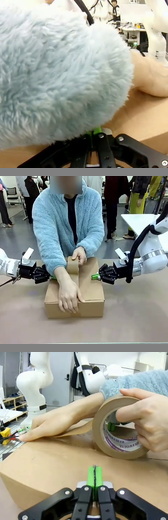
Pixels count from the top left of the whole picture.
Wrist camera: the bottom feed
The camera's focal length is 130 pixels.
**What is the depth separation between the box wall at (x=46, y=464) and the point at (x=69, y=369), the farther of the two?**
roughly 322.3 centimetres

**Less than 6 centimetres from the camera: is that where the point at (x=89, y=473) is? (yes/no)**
no

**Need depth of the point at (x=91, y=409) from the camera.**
roughly 24.3 centimetres

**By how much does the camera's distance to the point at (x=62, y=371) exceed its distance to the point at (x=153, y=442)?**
roughly 330.8 centimetres

